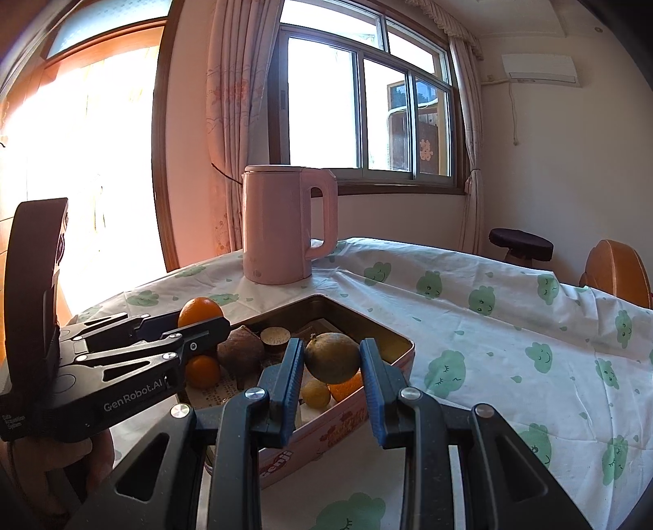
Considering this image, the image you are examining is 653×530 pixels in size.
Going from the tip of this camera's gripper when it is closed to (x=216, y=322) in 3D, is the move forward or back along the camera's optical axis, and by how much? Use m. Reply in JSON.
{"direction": "forward", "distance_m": 0.030}

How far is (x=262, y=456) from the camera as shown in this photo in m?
0.12

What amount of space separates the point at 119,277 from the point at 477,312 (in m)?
1.29

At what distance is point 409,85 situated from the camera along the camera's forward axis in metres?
1.40

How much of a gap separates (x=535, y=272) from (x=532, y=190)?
2.17 meters

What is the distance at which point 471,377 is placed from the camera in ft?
0.71

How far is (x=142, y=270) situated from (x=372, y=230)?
1311 mm

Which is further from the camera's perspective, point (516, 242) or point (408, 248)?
point (516, 242)

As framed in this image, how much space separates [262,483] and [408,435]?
0.434ft

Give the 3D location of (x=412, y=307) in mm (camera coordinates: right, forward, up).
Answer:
(122, 351, -38)

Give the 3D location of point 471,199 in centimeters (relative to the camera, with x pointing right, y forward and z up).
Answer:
(129.4, 192.4, 73.9)

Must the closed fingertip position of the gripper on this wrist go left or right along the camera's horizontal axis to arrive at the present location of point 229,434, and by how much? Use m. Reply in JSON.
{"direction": "left", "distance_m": 0.028}

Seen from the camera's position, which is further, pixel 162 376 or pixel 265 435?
pixel 162 376

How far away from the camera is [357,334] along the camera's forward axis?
0.28 meters

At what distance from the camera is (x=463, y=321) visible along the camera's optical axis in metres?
0.31

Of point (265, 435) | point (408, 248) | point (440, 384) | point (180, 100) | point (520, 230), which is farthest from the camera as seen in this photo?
point (520, 230)

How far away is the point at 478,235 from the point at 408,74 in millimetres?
1542

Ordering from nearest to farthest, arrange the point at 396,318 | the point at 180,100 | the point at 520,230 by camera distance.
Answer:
the point at 396,318 < the point at 180,100 < the point at 520,230

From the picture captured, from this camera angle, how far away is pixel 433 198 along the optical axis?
1.77 meters

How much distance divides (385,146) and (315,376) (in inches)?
69.18

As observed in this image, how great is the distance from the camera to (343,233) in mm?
1420

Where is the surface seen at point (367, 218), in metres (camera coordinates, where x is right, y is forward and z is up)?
(0.229, 1.476, 0.377)

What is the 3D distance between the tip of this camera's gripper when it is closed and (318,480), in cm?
10.7

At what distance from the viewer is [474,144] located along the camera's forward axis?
1691 millimetres

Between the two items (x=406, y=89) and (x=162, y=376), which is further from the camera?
(x=406, y=89)

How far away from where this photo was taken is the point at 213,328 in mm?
156

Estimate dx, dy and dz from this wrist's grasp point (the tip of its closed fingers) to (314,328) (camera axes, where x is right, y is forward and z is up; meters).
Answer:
(-0.020, 0.184, -0.024)
